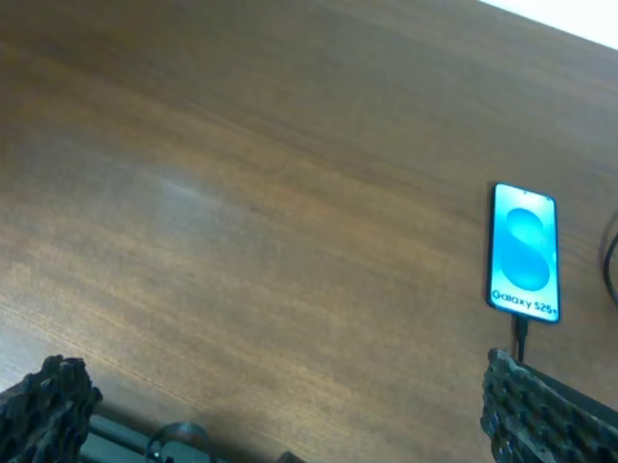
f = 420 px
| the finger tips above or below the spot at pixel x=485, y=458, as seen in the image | Above. |
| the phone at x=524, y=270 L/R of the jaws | Right. |
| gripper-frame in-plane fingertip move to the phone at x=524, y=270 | Right by 250 millimetres; down by 160 millimetres. |
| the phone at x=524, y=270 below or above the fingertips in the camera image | Above. |
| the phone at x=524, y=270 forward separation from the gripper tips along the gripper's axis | 314 millimetres. |
